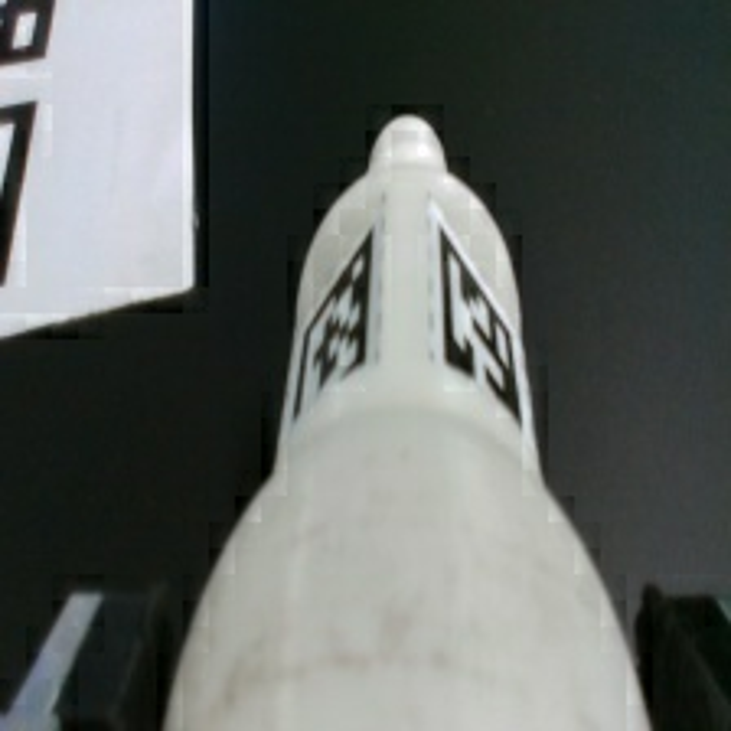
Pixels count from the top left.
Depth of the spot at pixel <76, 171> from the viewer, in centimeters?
About 15.7 centimeters
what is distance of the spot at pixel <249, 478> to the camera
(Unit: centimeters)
About 11.9 centimeters
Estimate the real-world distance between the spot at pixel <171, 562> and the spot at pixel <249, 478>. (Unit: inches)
About 0.8 inches
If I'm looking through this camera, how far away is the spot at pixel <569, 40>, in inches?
About 7.3 inches
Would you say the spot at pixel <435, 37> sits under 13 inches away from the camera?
Yes
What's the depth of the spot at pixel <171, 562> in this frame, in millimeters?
About 111 millimeters
